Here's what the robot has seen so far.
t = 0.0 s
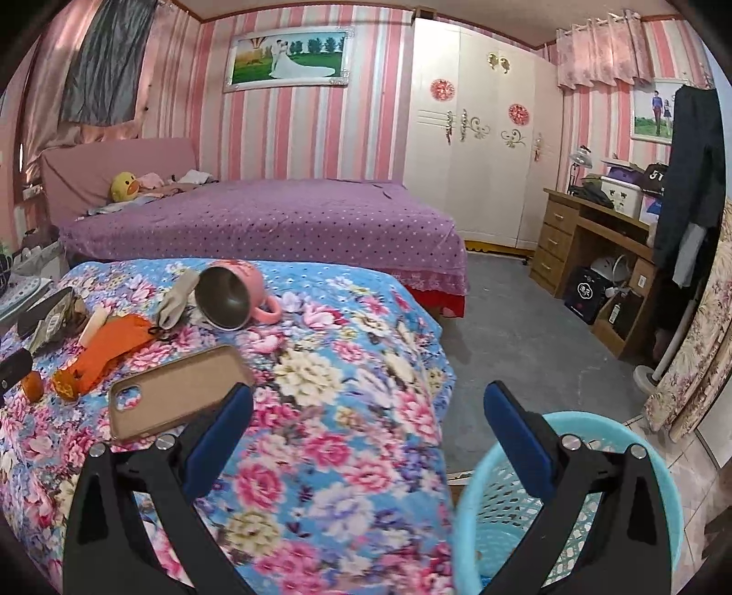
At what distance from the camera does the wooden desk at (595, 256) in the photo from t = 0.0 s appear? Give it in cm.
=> The image puts the wooden desk at (595, 256) in the photo from t = 0.0 s at a depth of 150 cm.
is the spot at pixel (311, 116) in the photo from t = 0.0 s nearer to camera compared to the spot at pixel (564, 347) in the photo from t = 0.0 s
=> No
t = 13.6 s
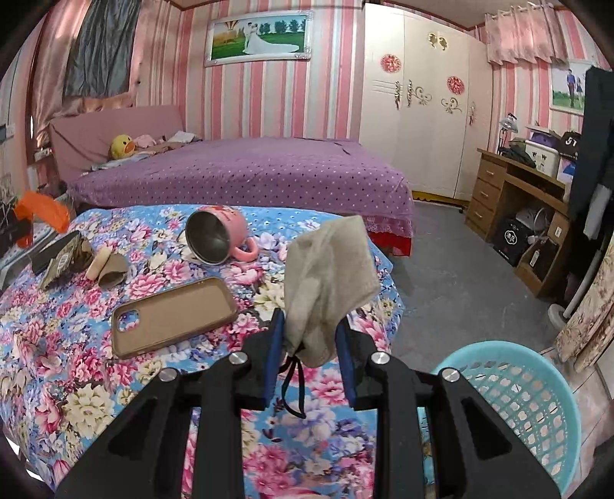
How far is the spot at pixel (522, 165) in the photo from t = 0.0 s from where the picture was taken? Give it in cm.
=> In camera coordinates, the spot at pixel (522, 165) in the photo from t = 0.0 s has a depth of 209 cm.
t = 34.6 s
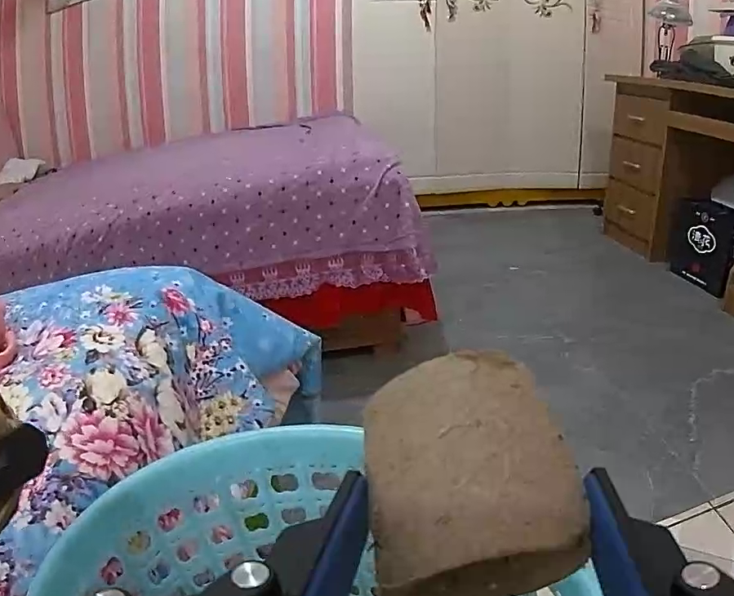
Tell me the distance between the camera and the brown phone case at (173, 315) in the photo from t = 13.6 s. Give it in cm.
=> The depth of the brown phone case at (173, 315) in the photo from t = 13.6 s is 22 cm.
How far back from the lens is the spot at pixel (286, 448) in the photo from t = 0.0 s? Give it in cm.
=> The spot at pixel (286, 448) in the photo from t = 0.0 s has a depth from the camera of 18 cm.
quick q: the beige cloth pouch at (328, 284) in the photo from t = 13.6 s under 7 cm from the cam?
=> No
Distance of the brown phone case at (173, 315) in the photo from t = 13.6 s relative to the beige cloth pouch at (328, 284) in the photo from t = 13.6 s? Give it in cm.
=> Measured in 3D, the distance from the beige cloth pouch at (328, 284) in the photo from t = 13.6 s to the brown phone case at (173, 315) in the photo from t = 13.6 s is 20 cm.
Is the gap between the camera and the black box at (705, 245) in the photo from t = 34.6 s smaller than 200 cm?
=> Yes
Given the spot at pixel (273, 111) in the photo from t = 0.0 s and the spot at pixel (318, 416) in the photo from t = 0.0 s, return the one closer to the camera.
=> Measured from the camera, the closer of the spot at pixel (273, 111) in the photo from t = 0.0 s and the spot at pixel (318, 416) in the photo from t = 0.0 s is the spot at pixel (318, 416) in the photo from t = 0.0 s.
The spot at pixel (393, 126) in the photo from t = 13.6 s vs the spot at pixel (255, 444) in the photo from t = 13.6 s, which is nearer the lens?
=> Between the spot at pixel (393, 126) in the photo from t = 13.6 s and the spot at pixel (255, 444) in the photo from t = 13.6 s, the lens is nearest to the spot at pixel (255, 444) in the photo from t = 13.6 s.
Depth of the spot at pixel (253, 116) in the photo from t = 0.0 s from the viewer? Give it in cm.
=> Measured from the camera, the spot at pixel (253, 116) in the photo from t = 0.0 s is 228 cm away.
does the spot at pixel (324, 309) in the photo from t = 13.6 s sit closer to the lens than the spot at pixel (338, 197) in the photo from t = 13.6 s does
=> Yes
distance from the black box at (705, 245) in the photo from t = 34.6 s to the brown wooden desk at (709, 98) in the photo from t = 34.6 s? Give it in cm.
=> Measured point to point, the black box at (705, 245) in the photo from t = 34.6 s and the brown wooden desk at (709, 98) in the photo from t = 34.6 s are 55 cm apart.
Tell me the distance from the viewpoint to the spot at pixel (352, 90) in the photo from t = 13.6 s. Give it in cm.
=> The spot at pixel (352, 90) in the photo from t = 13.6 s appears at a camera distance of 231 cm.
